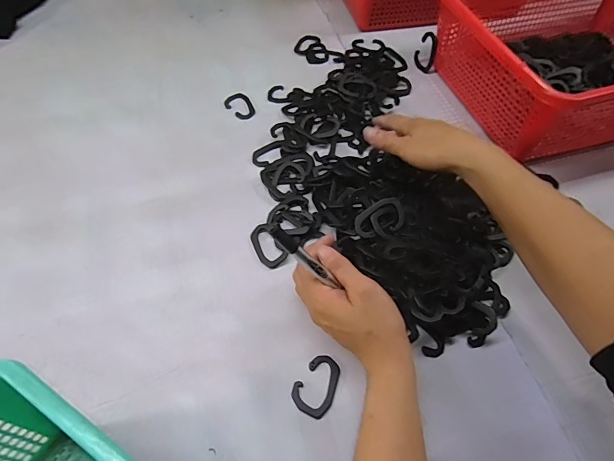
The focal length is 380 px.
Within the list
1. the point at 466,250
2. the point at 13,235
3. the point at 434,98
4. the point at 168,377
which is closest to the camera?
the point at 168,377

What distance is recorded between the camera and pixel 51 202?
446mm

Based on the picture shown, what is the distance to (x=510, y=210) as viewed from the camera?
0.33 metres

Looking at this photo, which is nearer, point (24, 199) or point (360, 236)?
point (360, 236)

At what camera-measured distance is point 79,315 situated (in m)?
0.37

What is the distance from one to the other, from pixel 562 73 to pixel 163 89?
0.58 meters

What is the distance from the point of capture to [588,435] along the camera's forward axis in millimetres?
316

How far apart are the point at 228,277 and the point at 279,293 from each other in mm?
57

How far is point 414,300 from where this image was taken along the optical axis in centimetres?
33.1

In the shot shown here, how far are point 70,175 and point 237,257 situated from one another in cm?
24.4

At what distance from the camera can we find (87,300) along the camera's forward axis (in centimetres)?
38.3

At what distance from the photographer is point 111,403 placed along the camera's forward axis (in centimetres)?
32.0

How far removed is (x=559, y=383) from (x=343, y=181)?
289mm

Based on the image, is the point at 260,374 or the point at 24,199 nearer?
the point at 260,374

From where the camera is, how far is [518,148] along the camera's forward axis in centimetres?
48.1

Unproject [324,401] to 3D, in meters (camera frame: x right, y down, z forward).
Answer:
(0.015, 0.149, 0.321)

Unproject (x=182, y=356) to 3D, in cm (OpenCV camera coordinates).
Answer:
(-11.7, 11.9, 34.9)

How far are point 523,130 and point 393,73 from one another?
0.682 feet

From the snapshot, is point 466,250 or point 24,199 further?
point 24,199

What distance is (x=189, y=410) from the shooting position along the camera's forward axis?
317 mm

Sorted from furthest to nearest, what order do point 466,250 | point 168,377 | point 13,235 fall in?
point 13,235 → point 466,250 → point 168,377

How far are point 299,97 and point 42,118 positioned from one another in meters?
0.36

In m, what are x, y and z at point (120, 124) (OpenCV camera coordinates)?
(-0.256, -0.144, 0.532)
